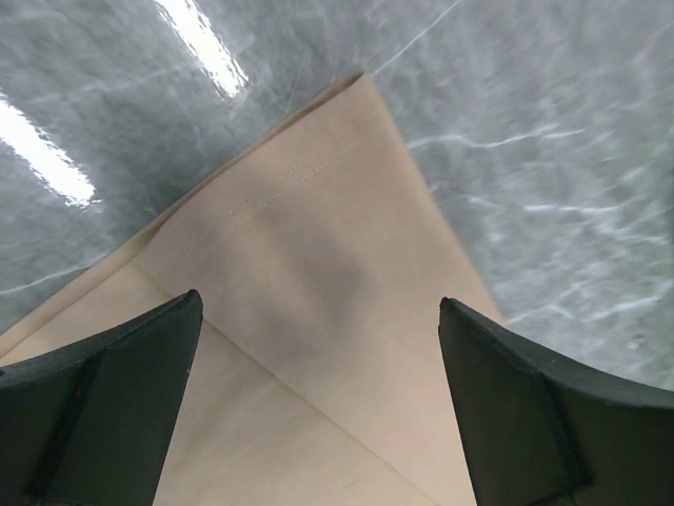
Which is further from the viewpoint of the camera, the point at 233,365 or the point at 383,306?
the point at 383,306

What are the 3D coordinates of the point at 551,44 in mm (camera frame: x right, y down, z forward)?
(115, -113, 218)

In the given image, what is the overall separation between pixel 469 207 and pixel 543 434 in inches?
6.90

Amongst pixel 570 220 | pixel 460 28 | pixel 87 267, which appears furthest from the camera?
pixel 570 220

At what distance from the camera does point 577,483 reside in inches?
2.64

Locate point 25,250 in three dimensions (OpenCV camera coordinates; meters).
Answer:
(-0.125, -0.002, 0.164)

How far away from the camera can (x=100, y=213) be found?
0.169 m

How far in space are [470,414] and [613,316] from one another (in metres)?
0.273

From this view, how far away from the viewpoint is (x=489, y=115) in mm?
219

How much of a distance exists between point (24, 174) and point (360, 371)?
0.191 metres

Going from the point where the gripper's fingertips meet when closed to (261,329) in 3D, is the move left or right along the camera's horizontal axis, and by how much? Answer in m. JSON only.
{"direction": "left", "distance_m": 0.032}

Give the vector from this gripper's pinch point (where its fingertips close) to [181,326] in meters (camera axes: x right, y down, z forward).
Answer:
(-0.043, 0.005, -0.019)

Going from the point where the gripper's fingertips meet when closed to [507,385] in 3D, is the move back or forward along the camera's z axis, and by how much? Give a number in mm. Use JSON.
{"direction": "back", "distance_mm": 59}

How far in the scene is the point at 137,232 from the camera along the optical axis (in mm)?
177

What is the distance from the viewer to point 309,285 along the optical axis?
0.215 meters

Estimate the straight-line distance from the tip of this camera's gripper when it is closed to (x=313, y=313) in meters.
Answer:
0.074

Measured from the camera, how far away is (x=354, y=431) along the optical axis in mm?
262

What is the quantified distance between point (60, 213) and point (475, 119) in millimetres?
200

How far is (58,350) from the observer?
9.3 cm

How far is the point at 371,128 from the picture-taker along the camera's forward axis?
0.198 m

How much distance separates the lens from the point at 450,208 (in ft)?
0.754

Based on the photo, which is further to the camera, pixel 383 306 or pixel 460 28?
pixel 383 306

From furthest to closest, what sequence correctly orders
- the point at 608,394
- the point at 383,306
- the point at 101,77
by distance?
the point at 383,306, the point at 101,77, the point at 608,394

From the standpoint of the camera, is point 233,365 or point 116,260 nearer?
point 116,260

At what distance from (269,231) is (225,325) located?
0.172ft

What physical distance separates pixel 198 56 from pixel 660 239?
1.122 feet

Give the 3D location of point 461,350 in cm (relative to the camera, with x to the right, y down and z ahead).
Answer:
(3.8, 2.8, 12.3)
